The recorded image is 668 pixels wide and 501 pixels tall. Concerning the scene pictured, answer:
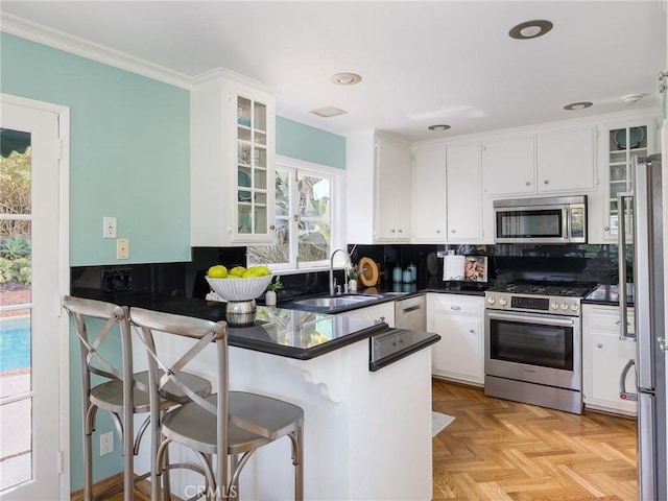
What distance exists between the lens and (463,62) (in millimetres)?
2439

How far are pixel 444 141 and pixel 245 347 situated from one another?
3.44 m

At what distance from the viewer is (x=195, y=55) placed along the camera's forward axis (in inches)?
93.0

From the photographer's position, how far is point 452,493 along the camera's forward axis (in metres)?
2.34

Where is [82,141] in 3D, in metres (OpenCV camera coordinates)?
(-1.28, -0.56, 2.26)

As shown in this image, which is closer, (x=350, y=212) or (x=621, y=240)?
(x=621, y=240)

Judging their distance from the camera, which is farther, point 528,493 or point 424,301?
point 424,301

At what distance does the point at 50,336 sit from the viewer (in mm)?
2154

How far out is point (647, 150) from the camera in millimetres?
3402

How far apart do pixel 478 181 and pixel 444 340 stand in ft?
4.99

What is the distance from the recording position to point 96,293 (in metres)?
2.29

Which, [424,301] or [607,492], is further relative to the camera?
[424,301]

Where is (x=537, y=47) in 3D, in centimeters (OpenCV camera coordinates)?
(104, -104, 227)

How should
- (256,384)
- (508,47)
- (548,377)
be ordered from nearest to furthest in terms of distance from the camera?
(256,384)
(508,47)
(548,377)

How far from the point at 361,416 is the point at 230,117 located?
1.87 metres

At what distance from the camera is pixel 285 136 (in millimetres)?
3488

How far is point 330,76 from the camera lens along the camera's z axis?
2.65 metres

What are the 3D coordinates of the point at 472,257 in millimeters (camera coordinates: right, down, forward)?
(1387, 68, 4426)

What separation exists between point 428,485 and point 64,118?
2499mm

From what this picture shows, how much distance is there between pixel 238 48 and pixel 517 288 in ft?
9.46

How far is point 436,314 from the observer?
4.09 m

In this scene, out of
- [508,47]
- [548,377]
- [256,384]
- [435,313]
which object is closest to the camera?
[256,384]

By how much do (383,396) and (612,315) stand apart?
7.73 feet
